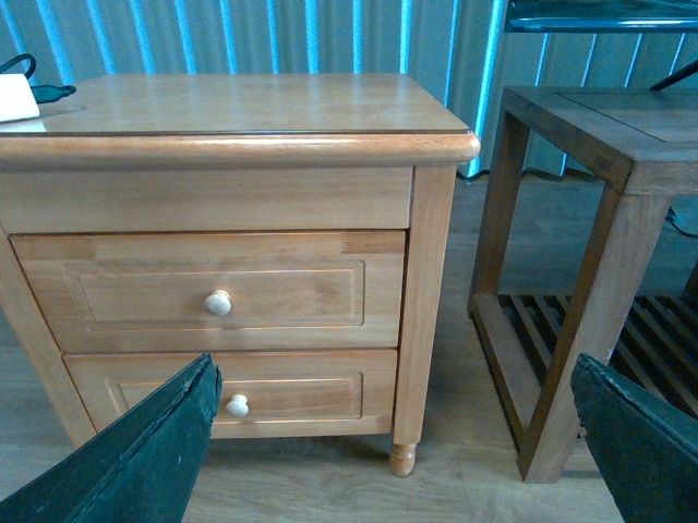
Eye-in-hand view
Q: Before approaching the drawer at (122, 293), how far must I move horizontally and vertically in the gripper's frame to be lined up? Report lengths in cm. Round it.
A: 24 cm to the left, 17 cm down.
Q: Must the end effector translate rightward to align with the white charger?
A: No.
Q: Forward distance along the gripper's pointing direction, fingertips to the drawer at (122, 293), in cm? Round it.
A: 29 cm.
